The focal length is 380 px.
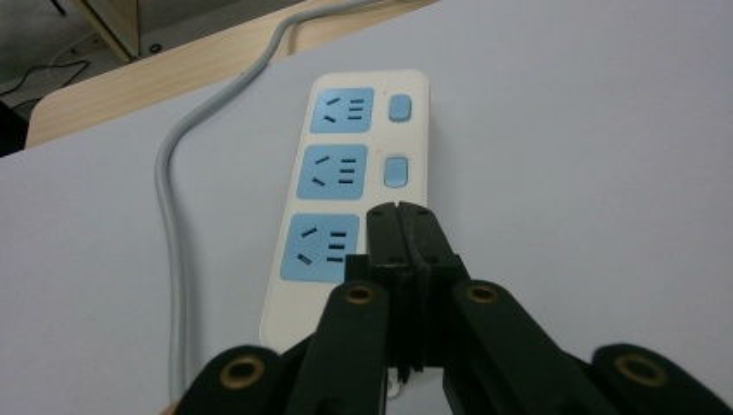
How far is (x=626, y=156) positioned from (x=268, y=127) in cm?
22.1

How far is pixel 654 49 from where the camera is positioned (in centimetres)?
24.8

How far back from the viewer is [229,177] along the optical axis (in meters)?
0.241

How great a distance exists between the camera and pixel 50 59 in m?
1.533

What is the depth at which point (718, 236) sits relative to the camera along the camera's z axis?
183 millimetres

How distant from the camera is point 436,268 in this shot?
0.080 metres

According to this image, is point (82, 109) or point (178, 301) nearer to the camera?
point (178, 301)

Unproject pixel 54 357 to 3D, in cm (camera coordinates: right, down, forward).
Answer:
(-16.5, 8.0, 19.7)

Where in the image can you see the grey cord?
(177, 227)

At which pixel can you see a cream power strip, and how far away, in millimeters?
[346,197], 185 millimeters

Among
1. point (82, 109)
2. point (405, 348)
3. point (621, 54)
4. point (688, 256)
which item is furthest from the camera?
point (82, 109)

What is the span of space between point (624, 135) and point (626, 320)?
0.362ft

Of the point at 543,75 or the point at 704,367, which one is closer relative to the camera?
the point at 704,367

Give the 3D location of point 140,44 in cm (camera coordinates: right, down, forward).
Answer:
(-88.7, -64.6, 147.1)

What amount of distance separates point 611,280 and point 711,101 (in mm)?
139

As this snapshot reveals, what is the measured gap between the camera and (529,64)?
255mm

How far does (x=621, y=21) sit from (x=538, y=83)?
8.8 cm

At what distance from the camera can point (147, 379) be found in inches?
7.29

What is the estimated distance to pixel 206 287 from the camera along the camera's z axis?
0.205 metres
